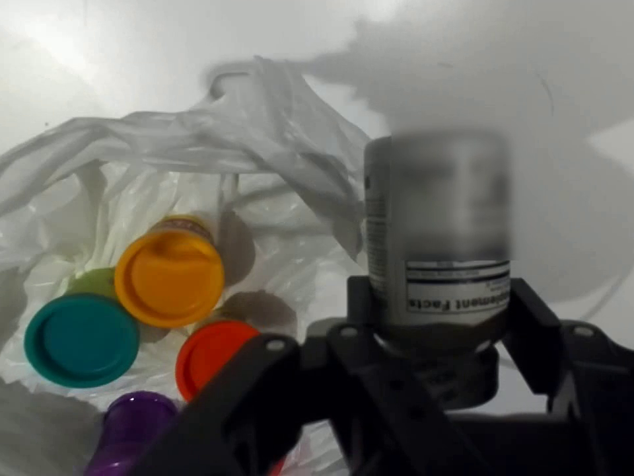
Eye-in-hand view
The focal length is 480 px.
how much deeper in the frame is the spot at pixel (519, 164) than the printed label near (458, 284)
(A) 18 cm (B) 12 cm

A

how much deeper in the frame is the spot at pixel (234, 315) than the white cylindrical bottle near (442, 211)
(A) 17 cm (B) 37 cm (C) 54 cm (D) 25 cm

A

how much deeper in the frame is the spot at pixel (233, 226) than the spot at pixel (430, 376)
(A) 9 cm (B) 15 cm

B

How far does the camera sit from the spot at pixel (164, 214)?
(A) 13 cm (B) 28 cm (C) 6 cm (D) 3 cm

B

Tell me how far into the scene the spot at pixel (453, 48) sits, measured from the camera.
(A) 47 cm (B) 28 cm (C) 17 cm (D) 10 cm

B

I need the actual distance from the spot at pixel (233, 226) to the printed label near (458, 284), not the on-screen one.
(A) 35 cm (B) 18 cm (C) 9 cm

B

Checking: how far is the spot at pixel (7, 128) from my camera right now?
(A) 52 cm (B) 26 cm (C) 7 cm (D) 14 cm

B

